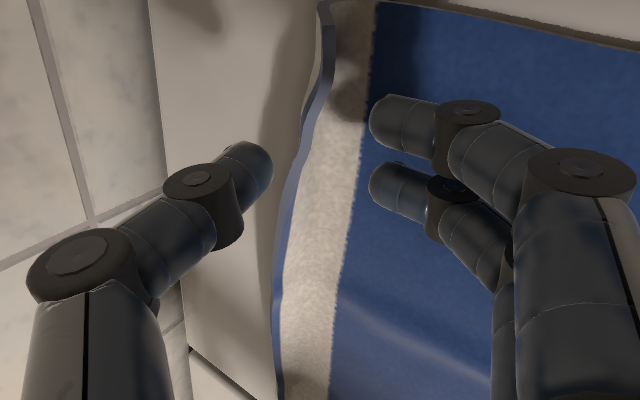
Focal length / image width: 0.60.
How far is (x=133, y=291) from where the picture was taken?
84 millimetres

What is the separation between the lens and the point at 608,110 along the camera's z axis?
0.113m

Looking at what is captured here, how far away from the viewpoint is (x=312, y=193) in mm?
185

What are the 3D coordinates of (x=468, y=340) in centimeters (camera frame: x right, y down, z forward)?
(6.7, 6.4, 17.7)

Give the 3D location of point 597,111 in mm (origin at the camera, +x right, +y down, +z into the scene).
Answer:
(81, -26, 115)

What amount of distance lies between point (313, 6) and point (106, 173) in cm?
16.5

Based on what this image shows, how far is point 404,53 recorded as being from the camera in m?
0.139

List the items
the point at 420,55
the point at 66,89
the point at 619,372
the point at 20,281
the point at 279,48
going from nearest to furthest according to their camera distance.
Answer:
1. the point at 619,372
2. the point at 420,55
3. the point at 279,48
4. the point at 66,89
5. the point at 20,281

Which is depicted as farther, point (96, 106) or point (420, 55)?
point (96, 106)

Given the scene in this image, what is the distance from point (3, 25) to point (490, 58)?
0.198 metres

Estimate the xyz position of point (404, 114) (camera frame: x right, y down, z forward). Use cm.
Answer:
(2.3, -2.4, 10.8)

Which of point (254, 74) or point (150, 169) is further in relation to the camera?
point (150, 169)

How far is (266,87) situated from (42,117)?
11.5 centimetres

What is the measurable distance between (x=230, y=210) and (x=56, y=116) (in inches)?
6.07

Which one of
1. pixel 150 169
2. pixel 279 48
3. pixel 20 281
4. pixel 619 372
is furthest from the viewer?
pixel 150 169

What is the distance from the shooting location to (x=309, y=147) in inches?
5.99

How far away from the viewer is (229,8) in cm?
17.9

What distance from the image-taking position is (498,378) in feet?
0.231

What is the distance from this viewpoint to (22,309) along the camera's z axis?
9.06 inches

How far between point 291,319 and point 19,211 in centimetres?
15.8

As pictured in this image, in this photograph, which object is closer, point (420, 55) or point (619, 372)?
point (619, 372)

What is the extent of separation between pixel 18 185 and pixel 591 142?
25.1 centimetres

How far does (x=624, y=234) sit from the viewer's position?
58 mm
